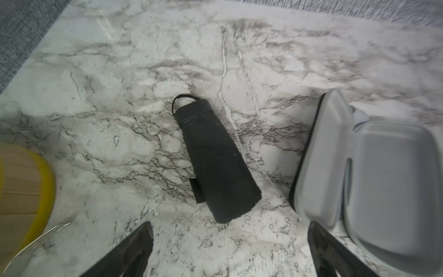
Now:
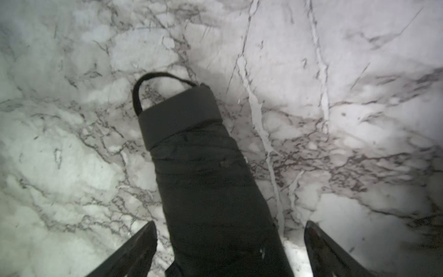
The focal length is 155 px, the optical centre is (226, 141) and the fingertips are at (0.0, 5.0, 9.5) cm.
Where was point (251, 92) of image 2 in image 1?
[225, 105]
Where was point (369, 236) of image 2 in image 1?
[283, 160]
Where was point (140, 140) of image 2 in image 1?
[169, 128]
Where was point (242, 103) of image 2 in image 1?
[221, 110]
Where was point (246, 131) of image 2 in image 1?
[224, 121]
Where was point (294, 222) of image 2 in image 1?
[250, 159]
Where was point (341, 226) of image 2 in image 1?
[271, 158]
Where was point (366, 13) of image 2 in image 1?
[267, 77]
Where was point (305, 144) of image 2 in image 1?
[251, 125]
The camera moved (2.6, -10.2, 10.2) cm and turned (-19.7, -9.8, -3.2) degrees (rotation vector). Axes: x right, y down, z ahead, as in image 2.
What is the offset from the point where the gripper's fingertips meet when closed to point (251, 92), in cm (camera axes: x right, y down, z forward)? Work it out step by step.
Match in image 1: (225, 105)
Lens distortion: small
With the camera's turn undone = (225, 105) rotated by (19.7, 9.8, 3.2) degrees = (258, 41)
Parallax in y = 41 - 92 = -51 px
Pixels from centre = 41 - 141 = -100 px
Depth = (focal length * move down - pixels from centre * move ahead) / parallax = (155 * (-10.2) - (-100) * 10.2) / (-51) = (-1581 - (-1020)) / (-51) = -561 / (-51) = 11.0 cm
Right of the camera ≈ 1.8 cm
Down from the camera ≈ -3.2 cm
Offset = (right, down, depth) - fingertips = (1.8, -3.2, 11.0) - (0.0, 5.0, 9.5) = (1.8, -8.2, 1.5) cm
Between the fingers? no
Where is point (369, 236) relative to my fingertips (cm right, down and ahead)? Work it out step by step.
Match in image 1: (283, 160)
Lens distortion: small
With the camera's turn undone = (283, 160) rotated by (19.7, 9.8, 3.2) degrees = (317, 110)
Parallax in y = 110 - 236 = -126 px
Pixels from centre = 110 - 141 = -31 px
Depth = (focal length * move down - pixels from centre * move ahead) / parallax = (155 * (-10.2) - (-31) * 10.2) / (-126) = (-1581 - (-316.2)) / (-126) = -1264.8 / (-126) = 10.0 cm
Right of the camera ≈ 9.3 cm
Down from the camera ≈ 5.7 cm
Offset = (right, down, depth) - fingertips = (9.3, 5.7, 10.0) - (0.0, 5.0, 9.5) = (9.3, 0.7, 0.5) cm
Between the fingers? no
